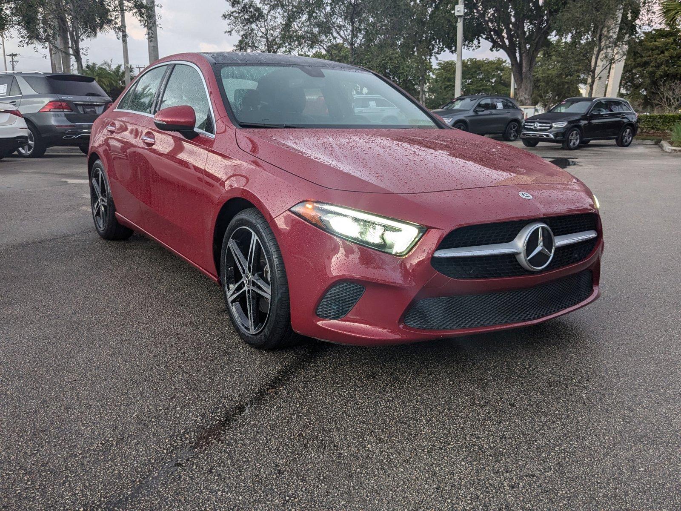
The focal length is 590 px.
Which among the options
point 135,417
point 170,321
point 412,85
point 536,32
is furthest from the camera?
point 536,32

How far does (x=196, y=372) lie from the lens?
2.93 metres

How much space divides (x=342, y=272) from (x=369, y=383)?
2.01ft

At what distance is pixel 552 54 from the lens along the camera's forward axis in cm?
3862

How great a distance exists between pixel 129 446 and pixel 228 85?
2285 mm

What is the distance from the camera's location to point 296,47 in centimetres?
2566

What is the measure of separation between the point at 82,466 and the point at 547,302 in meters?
2.19

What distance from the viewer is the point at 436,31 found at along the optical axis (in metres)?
30.7

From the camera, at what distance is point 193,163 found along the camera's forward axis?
3525 millimetres

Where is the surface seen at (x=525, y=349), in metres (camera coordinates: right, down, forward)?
(1.00, 0.51, 3.22)

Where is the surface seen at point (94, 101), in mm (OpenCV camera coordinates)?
(-5406, -3378, 13055)

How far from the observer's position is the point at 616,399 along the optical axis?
8.84ft

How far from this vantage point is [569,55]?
28078mm

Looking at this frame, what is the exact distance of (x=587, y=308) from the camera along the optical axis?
3.86m

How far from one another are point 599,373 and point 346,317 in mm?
1334

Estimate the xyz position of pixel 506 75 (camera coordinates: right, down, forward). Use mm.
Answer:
(20319, -22036, 72688)

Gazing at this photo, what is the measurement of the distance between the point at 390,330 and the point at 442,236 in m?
0.47

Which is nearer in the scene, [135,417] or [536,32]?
[135,417]

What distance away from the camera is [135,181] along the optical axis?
4.40 m

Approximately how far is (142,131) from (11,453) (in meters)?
2.67

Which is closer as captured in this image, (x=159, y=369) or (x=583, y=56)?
(x=159, y=369)

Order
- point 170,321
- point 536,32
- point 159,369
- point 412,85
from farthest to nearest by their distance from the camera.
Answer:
point 536,32, point 412,85, point 170,321, point 159,369

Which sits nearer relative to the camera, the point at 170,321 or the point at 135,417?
the point at 135,417
